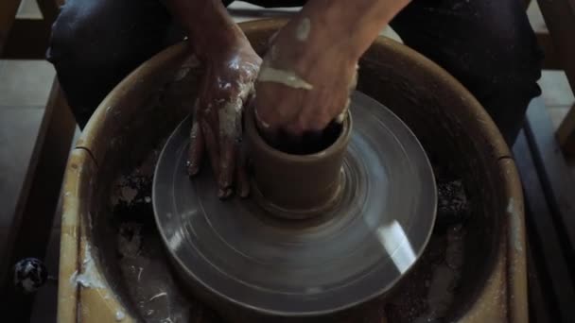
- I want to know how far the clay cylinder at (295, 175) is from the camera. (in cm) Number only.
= 89.0
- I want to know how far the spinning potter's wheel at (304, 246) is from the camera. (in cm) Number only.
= 95.8
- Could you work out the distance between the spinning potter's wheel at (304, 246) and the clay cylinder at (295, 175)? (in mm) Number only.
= 104
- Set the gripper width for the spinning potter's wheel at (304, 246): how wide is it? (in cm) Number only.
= 29.6
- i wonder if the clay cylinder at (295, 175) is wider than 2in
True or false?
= True.
